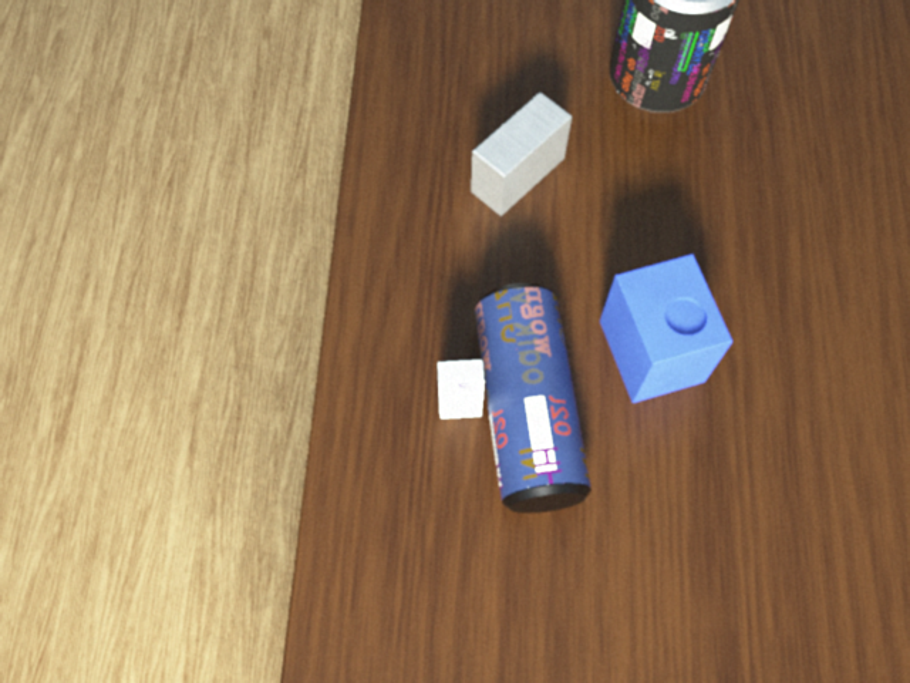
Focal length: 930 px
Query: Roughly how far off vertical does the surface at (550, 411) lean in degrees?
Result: Around 74°.
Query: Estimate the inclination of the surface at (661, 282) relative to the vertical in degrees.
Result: Around 90°.
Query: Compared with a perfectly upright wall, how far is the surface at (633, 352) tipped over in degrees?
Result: Around 0°.
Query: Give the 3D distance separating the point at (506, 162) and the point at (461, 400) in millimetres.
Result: Around 162 mm.
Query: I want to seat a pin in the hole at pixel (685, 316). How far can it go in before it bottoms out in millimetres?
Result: Around 4 mm.
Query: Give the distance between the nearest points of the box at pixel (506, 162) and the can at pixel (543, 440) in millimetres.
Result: Around 77 mm.
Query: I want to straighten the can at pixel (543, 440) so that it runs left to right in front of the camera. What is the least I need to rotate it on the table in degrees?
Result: Around 83°.
